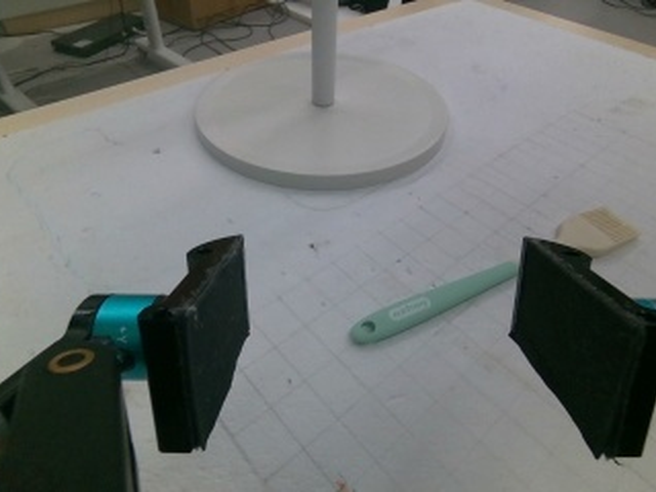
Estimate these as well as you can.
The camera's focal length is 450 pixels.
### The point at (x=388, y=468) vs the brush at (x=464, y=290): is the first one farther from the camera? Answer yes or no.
No

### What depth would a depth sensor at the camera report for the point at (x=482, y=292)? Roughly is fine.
24 cm

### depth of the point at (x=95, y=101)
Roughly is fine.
39 cm

